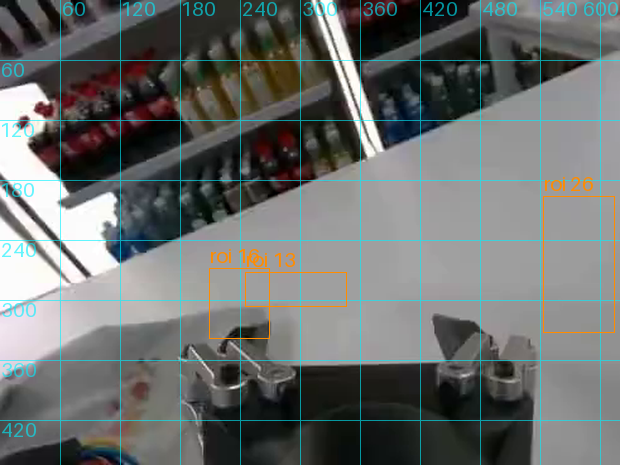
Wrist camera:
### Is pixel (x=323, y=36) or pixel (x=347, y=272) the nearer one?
pixel (x=347, y=272)

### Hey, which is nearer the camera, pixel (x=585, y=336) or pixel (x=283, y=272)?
pixel (x=585, y=336)

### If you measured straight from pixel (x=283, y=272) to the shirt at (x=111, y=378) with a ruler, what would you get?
approx. 17.4 cm

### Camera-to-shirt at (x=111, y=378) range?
approx. 37.2 cm

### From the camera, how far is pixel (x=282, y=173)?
approx. 130.8 cm

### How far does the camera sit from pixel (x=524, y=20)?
approx. 74.7 cm

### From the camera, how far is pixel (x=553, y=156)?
approx. 37.3 cm

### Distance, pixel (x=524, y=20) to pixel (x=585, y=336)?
approx. 73.1 cm

